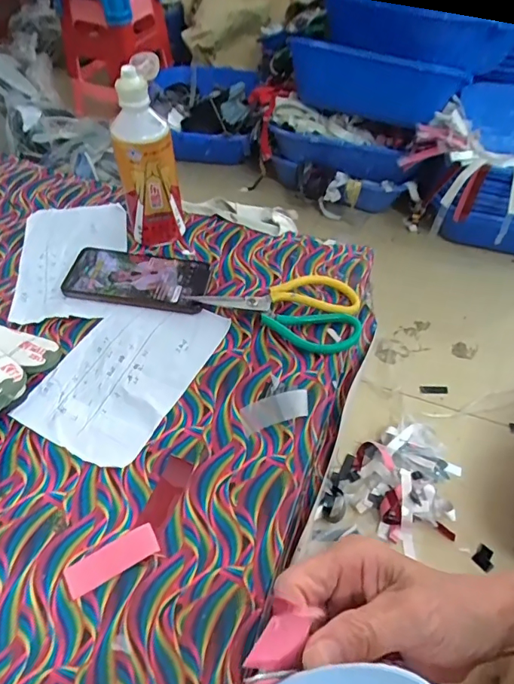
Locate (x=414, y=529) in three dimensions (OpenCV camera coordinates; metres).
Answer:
(0.350, 0.417, 1.045)

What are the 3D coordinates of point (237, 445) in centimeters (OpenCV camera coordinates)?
(-1.9, 9.5, 43.3)

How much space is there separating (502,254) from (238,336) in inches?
58.00

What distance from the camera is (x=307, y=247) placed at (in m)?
0.611

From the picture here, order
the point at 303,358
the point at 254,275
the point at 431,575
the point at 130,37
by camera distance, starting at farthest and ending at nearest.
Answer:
the point at 130,37 > the point at 254,275 > the point at 303,358 > the point at 431,575

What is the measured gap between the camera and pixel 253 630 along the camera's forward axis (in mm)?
339

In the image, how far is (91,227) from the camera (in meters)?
0.618

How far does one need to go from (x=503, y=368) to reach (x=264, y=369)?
1175 mm

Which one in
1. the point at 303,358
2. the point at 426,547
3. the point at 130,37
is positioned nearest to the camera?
the point at 303,358

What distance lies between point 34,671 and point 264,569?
0.172 metres

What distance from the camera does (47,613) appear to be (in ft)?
1.130

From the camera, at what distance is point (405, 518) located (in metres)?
1.043

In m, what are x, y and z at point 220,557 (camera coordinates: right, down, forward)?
(-0.029, 0.169, 0.370)

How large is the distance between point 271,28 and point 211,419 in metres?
2.469

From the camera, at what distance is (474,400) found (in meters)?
1.320

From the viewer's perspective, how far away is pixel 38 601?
0.349 meters

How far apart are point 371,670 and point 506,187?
5.416ft

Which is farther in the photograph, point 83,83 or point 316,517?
point 83,83

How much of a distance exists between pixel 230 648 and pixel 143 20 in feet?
9.177

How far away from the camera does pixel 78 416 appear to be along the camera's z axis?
444mm

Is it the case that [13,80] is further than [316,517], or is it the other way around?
[13,80]

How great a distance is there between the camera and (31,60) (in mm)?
2157

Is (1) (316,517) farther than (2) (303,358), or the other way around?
(1) (316,517)
